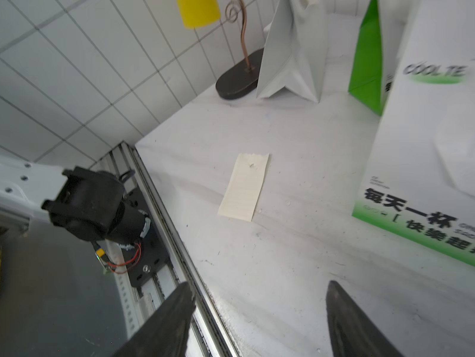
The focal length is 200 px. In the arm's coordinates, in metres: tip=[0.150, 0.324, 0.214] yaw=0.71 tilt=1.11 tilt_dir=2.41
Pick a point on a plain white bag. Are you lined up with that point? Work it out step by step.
Plain white bag: at (292, 52)
Spot straight below the gripper: (300, 317)
Error right in the image ≈ 0.041 m (as if seen from straight overhead; perspective puts the point's pixel left of the landing spot)
Error up in the image ≈ 0.392 m
Image right, in the arm's axes = (cos(yaw), sin(yaw)) = (cos(0.71), sin(0.71)) = (0.758, 0.652)
Image up, in the arm's axes = (-sin(yaw), cos(yaw)) = (-0.652, 0.758)
Move = error right × image right + error up × image up = 0.041 × (0.758, 0.652) + 0.392 × (-0.652, 0.758) = (-0.225, 0.324) m
Goal = tip + move = (0.150, 0.324) + (-0.225, 0.324) = (-0.075, 0.648) m
Length of the move = √((-0.225)² + 0.324²) = 0.394 m
Lined up (within 0.02 m)? 0.394 ≥ 0.02, so no
